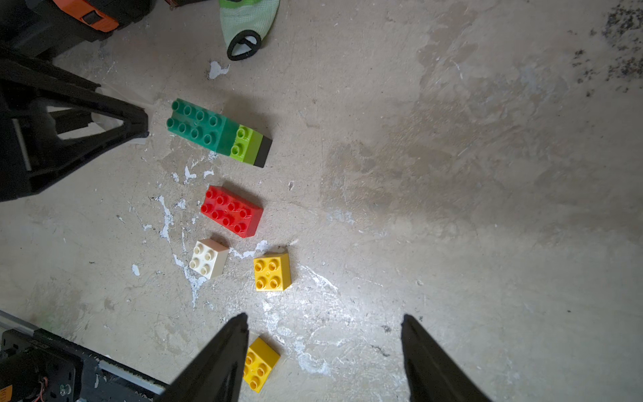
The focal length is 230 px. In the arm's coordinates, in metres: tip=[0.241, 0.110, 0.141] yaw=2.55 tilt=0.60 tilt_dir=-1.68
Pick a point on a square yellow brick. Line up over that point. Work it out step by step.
Square yellow brick: at (263, 358)
Going straight down, the gripper lands at: (362, 264)
Offset right in the image ≈ -0.099 m
Offset up in the image ≈ -0.093 m
Image right, in the arm's axes = (cos(yaw), sin(yaw)) = (cos(2.55), sin(2.55)) = (-0.830, 0.558)
Image up, in the arm's axes = (-sin(yaw), cos(yaw)) = (-0.558, -0.830)
Move = offset right × image right + offset up × image up = -0.099 × (-0.830, 0.558) + (-0.093) × (-0.558, -0.830) = (0.134, 0.022) m
Goal = tip + move = (0.241, 0.110) + (0.134, 0.022) = (0.375, 0.132) m
Length of the move = √(0.134² + 0.022²) = 0.136 m
Lined up before the move (within 0.02 m)? 0.136 ≥ 0.02, so no
